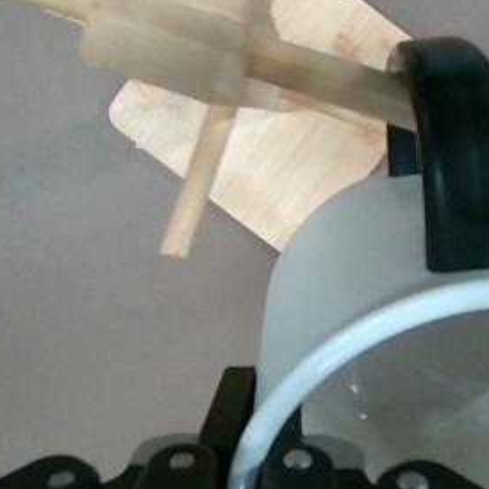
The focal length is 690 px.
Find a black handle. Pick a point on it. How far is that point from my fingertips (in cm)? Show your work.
Where the fingertips would meet: pixel (258, 431), depth ≈ 16.4 cm
Black handle: pixel (459, 149), depth ≈ 11.5 cm
Ahead = object depth - fingertip depth = 11.5 - 16.4 = -4.9 cm
Right of the fingertips ≈ 3.6 cm
Down from the fingertips ≈ -6.6 cm
Distance = √(ahead² + right² + down²) = √((-4.9)² + 3.6² + (-6.6)²) = 9.0 cm
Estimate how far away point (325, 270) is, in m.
0.143
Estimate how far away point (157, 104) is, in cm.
44.5
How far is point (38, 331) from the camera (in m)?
0.464
